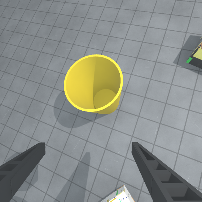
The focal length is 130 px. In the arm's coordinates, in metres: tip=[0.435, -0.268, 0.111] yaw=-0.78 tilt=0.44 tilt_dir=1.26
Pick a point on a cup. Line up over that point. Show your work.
Cup: pixel (94, 84)
Going straight down, the gripper lands at: (109, 140)
Error right in the image ≈ -0.022 m
Error up in the image ≈ 0.101 m
Image right, in the arm's axes = (cos(yaw), sin(yaw)) = (cos(-0.78), sin(-0.78)) = (0.711, -0.703)
Image up, in the arm's axes = (-sin(yaw), cos(yaw)) = (0.703, 0.711)
Move = error right × image right + error up × image up = -0.022 × (0.711, -0.703) + 0.101 × (0.703, 0.711) = (0.055, 0.087) m
Goal = tip + move = (0.435, -0.268) + (0.055, 0.087) = (0.490, -0.181) m
Length of the move = √(0.055² + 0.087²) = 0.103 m
Lined up before the move (within 0.02 m)? 0.103 ≥ 0.02, so no
